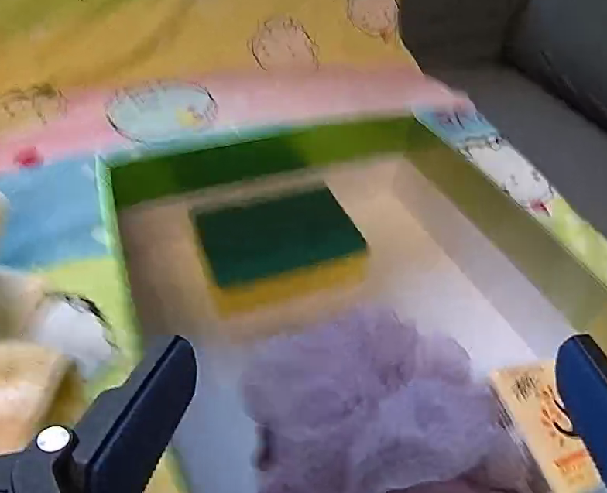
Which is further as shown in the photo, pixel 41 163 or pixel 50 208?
pixel 41 163

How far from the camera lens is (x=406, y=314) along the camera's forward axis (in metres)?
0.256

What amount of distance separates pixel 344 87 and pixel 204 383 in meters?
0.349

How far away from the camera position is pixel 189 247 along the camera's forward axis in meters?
0.265

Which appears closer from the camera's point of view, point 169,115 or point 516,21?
point 169,115

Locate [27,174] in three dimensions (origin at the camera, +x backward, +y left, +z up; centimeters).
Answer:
(-32.2, 21.7, 5.0)

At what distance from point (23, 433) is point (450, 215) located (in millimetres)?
252

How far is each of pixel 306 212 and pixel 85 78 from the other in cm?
30.8

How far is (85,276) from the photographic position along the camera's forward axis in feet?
0.855

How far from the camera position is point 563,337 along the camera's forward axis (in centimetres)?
21.9

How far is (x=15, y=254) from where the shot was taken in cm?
26.7

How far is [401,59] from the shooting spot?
0.531 m

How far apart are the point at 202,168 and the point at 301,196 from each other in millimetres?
62

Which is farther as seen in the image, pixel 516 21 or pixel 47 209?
pixel 516 21

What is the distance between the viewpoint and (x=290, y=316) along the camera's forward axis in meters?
0.249

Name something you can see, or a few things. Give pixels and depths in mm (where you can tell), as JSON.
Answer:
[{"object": "green box", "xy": [255, 153], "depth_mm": 257}, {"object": "yellow packet", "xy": [534, 424]}, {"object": "purple mesh puff", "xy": [379, 432]}]

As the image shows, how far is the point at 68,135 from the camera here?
0.359 metres

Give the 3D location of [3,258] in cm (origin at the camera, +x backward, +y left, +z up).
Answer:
(-26.3, 19.6, -1.1)
